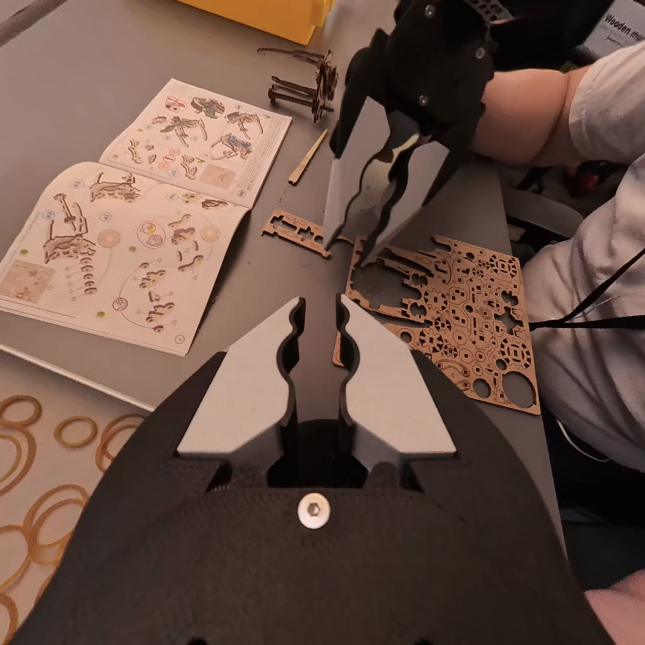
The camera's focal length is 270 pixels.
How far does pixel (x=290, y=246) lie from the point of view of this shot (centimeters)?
Approx. 24.8 centimeters.

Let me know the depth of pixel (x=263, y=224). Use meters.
Approx. 0.253 meters.

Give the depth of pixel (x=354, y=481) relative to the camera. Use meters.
Approx. 0.166 meters.

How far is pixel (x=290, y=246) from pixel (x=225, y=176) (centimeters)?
Approx. 9.9 centimeters.

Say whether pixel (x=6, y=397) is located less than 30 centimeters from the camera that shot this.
Yes.

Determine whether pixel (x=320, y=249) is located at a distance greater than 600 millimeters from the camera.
No.

